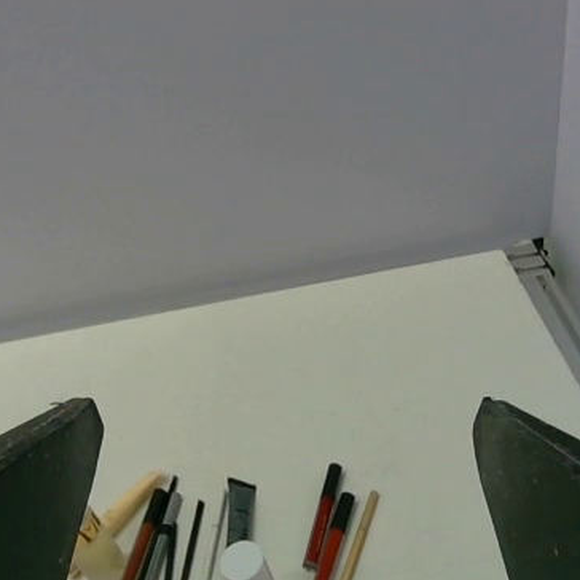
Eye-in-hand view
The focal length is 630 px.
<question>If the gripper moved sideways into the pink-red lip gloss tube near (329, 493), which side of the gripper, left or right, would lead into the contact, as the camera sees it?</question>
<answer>Right</answer>
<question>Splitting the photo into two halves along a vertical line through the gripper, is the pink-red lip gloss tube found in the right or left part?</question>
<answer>Right</answer>
